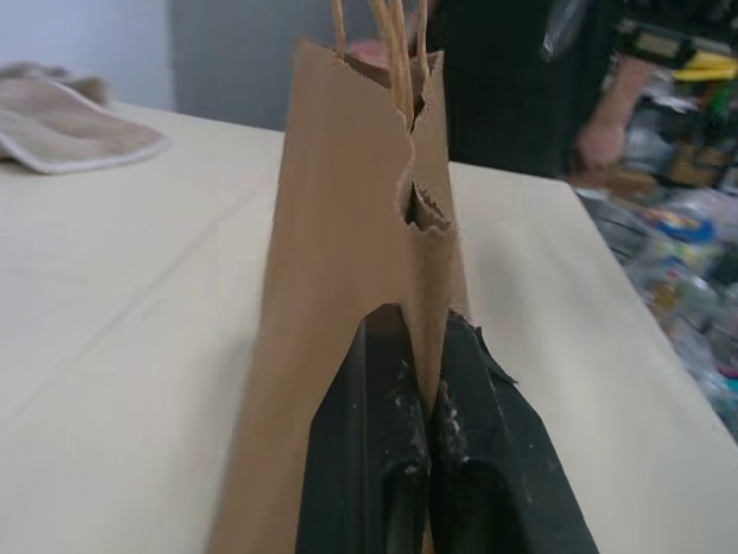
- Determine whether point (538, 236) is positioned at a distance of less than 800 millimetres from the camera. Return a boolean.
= True
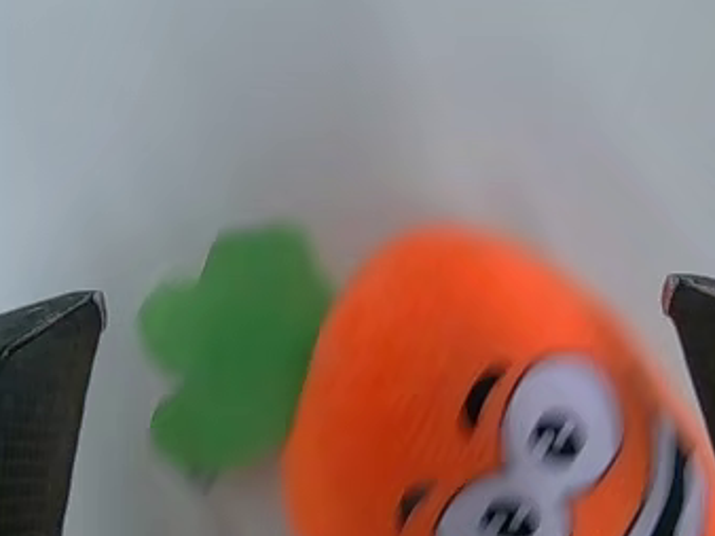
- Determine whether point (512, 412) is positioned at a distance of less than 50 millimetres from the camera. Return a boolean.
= False
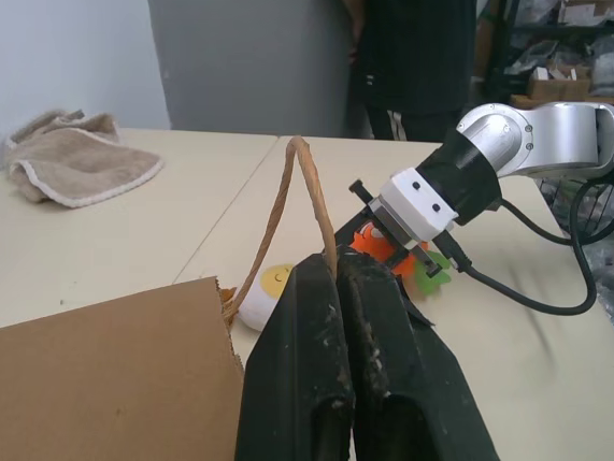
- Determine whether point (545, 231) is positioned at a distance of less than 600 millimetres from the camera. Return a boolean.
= True
